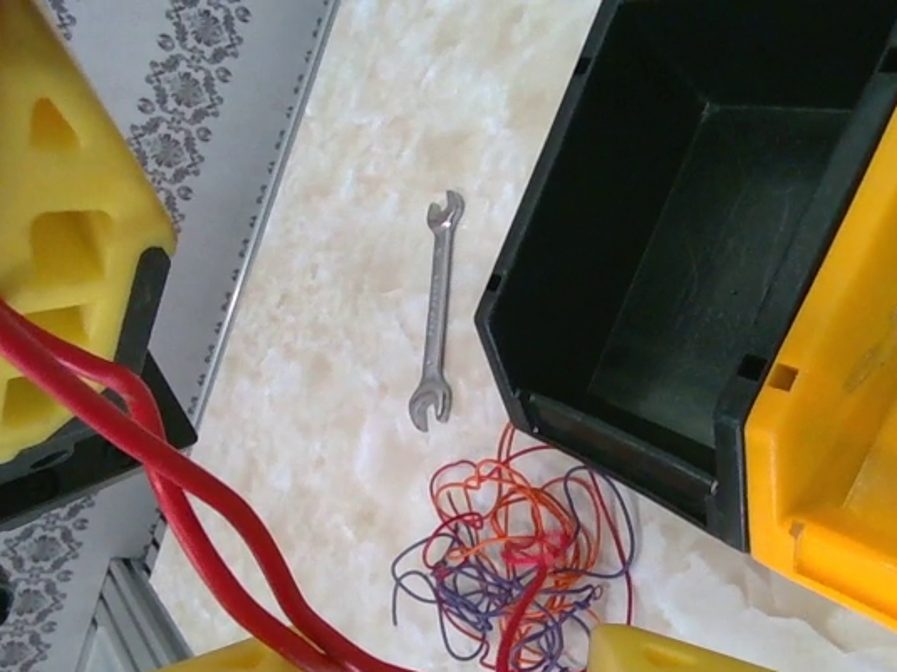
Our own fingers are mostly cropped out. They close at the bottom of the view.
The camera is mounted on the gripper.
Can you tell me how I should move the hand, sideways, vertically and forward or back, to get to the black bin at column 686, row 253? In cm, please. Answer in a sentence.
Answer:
The move is 10.4 cm right, 0.8 cm up and 22.3 cm forward.
